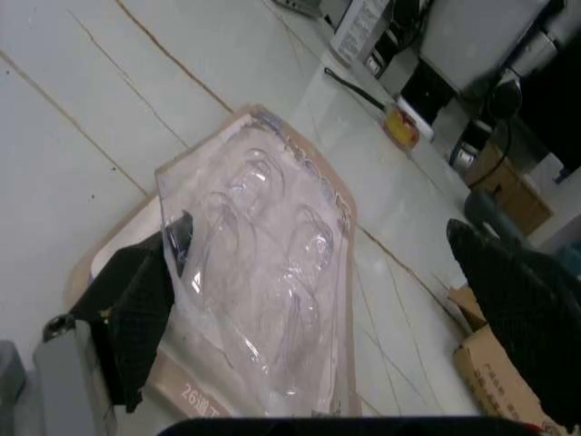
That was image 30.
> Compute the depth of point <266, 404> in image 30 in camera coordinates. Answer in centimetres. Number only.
12
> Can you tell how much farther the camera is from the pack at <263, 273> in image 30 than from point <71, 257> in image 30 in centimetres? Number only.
5
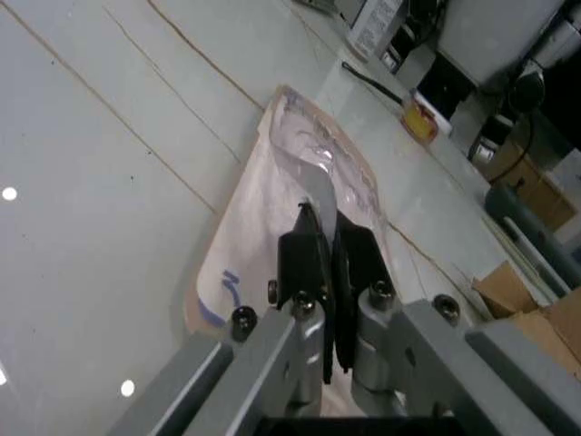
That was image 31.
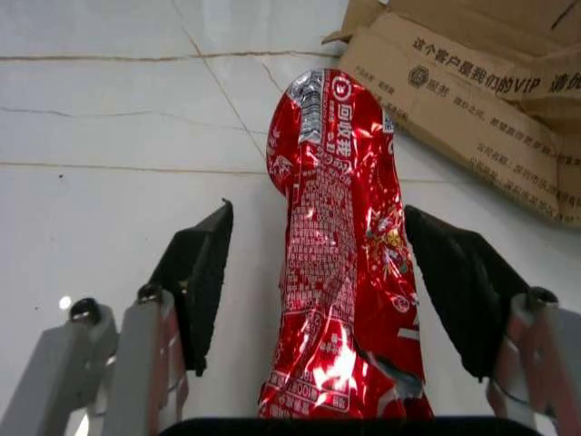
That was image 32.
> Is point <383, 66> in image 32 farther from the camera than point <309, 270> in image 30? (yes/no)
yes
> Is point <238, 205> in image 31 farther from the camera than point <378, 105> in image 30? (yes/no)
no
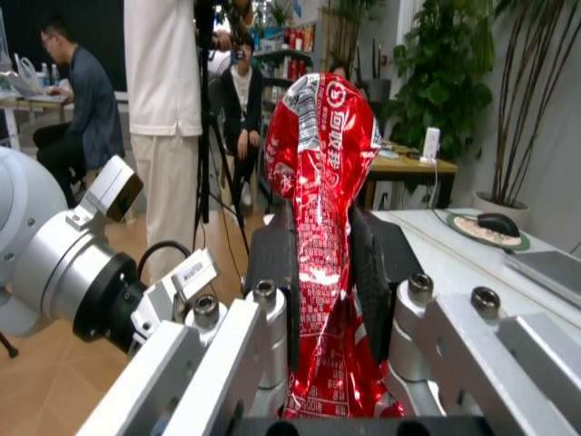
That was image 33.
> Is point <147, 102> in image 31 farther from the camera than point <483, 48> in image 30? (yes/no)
no
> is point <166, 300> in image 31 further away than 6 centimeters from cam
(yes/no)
yes
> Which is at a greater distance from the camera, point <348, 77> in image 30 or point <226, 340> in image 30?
point <348, 77> in image 30
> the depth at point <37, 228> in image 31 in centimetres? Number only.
9
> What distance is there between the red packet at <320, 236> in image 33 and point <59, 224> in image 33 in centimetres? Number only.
29
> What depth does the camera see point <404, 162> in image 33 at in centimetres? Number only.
175
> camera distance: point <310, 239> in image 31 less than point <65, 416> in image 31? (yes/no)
no
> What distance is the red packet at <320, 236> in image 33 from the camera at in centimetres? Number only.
11
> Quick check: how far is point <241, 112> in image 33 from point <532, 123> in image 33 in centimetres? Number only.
240
